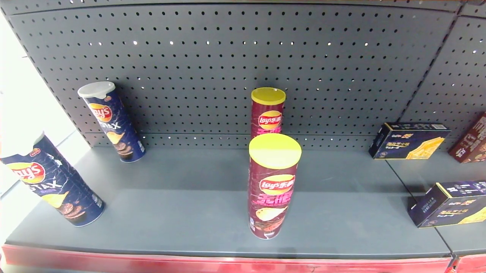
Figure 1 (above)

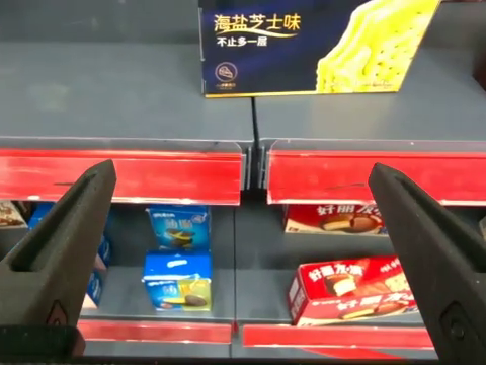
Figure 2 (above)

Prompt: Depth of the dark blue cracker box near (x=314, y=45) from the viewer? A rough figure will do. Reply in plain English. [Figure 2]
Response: Around 236 mm.

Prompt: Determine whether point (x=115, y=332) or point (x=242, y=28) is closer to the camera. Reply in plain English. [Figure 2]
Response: Point (x=242, y=28) is nearer.

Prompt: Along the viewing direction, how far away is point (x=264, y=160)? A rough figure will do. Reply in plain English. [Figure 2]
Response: Its depth is about 231 mm.

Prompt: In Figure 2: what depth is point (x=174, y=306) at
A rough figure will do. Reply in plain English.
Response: Around 527 mm.

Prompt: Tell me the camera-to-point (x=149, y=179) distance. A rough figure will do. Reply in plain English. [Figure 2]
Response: About 234 mm.

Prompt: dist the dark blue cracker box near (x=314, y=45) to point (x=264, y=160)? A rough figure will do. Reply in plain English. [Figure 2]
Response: Looks like 88 mm.

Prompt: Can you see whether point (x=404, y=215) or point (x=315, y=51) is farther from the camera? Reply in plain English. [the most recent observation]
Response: Point (x=315, y=51) is more distant.

